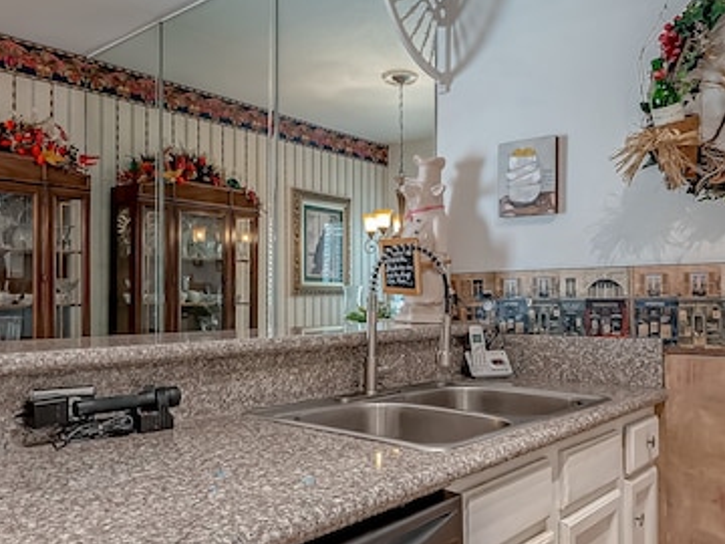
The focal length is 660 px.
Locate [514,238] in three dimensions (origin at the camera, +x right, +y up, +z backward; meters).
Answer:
(0.55, 0.12, -2.42)

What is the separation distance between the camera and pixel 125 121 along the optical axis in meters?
4.11

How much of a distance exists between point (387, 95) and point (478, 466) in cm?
230

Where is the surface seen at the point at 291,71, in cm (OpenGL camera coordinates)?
(-36, 101, -324)

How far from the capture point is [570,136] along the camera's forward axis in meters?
2.28

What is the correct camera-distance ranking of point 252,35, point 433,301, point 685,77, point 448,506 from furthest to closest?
point 252,35
point 433,301
point 685,77
point 448,506

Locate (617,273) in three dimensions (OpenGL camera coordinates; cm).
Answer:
(82, 0, -218)

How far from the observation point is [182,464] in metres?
1.12

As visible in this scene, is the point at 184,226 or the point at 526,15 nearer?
the point at 526,15

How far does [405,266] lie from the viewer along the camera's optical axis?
2327 millimetres

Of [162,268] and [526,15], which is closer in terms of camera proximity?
[526,15]

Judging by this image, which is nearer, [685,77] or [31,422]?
[31,422]

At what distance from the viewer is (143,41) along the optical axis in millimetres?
3774

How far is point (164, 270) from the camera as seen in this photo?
384 cm

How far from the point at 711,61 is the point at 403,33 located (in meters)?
1.03

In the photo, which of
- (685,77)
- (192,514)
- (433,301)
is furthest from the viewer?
(433,301)

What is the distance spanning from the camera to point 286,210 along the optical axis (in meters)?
3.38

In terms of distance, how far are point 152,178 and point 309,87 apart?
1223 mm

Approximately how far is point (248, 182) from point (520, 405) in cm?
222

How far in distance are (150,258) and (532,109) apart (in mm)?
2490

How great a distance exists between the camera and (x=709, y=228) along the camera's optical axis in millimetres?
2010

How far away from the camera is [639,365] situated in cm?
212

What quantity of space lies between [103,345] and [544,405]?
1271mm
